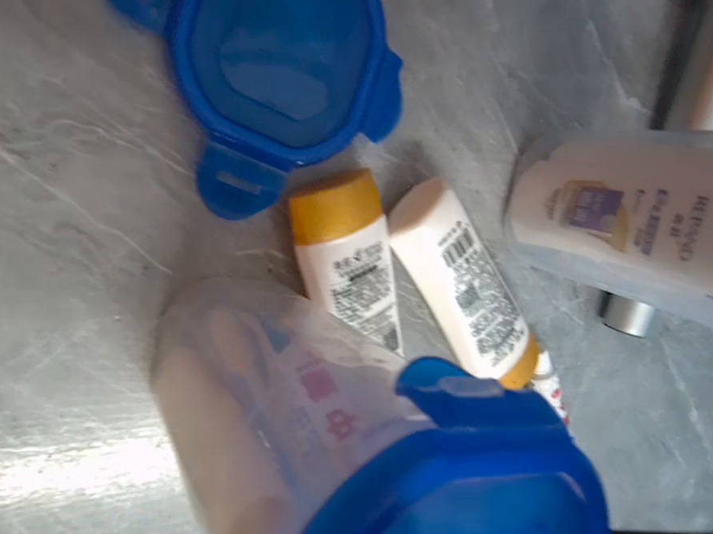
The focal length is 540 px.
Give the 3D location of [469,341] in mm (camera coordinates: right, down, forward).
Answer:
(53, 34, 268)

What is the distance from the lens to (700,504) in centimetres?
49.5

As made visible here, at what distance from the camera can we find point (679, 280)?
221mm

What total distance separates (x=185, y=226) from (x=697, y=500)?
1.655ft

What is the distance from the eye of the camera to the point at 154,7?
7.06 inches

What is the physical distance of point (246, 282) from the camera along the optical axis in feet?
0.721

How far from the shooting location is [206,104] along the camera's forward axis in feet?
0.624

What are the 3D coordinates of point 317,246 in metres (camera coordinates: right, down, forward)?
(-0.016, -0.007, 0.212)

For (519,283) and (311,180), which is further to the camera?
(519,283)

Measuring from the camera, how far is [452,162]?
0.268m

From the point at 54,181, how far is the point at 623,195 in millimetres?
222

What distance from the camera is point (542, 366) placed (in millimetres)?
312

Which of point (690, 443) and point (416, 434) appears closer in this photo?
point (416, 434)

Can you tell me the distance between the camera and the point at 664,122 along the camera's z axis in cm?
34.3

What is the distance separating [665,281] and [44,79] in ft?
0.786

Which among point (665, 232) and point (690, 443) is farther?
point (690, 443)

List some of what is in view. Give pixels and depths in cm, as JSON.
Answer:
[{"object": "loose blue lid", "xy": [274, 40], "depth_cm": 20.0}]

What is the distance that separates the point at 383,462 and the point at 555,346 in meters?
0.275
